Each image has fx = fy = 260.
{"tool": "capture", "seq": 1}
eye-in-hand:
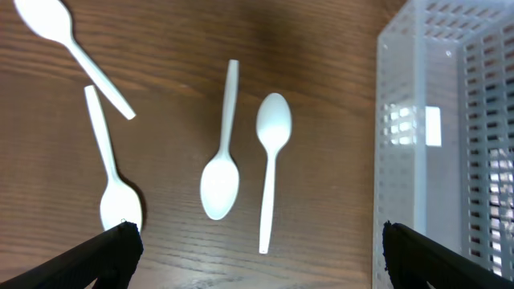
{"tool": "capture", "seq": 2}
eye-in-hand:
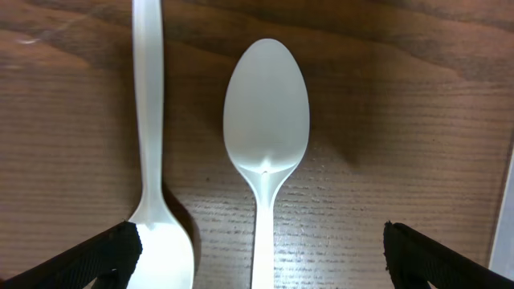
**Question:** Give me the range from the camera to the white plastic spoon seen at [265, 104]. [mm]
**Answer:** 115 millimetres

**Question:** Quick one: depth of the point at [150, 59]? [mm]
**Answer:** 110 millimetres

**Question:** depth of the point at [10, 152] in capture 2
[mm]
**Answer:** 118 millimetres

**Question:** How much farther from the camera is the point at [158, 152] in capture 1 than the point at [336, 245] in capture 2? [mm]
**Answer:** 140 millimetres

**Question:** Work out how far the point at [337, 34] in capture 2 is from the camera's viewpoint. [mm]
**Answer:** 110 millimetres

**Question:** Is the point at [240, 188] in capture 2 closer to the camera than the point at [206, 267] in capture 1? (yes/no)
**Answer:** yes

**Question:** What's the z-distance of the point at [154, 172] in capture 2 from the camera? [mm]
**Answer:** 118 millimetres

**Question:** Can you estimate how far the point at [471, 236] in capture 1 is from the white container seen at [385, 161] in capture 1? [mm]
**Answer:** 135 millimetres

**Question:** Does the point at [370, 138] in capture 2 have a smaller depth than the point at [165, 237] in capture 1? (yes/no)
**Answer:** yes

